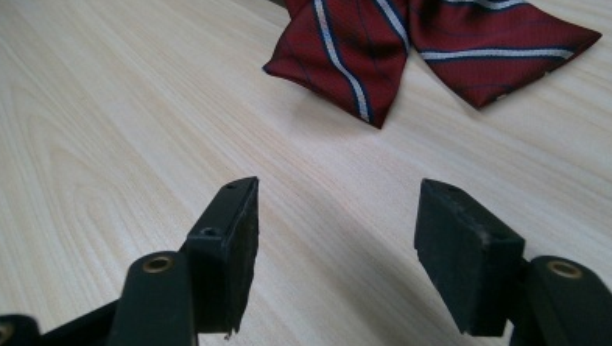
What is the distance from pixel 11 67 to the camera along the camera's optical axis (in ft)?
0.825

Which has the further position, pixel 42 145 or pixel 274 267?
pixel 42 145

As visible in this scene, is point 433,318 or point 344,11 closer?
point 433,318

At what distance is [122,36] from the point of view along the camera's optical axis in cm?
23.5

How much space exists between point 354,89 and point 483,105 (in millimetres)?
56

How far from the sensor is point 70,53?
24.2 cm

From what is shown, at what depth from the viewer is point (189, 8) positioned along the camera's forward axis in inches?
9.10

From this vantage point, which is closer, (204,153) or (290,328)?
(290,328)

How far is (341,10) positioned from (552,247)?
13.2cm

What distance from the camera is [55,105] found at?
0.221 metres

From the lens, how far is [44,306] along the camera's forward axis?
0.158 meters

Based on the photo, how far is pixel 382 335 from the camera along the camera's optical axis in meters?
0.122

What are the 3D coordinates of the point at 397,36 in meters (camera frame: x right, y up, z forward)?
(0.045, 0.067, 0.166)

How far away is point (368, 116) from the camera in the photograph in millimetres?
155

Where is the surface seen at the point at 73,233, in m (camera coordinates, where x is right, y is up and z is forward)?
(-0.120, -0.031, 0.173)

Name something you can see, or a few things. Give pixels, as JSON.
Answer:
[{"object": "striped bow tie", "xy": [411, 38]}]

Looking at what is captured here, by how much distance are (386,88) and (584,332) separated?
12.8 centimetres

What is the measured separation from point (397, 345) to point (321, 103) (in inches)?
4.45
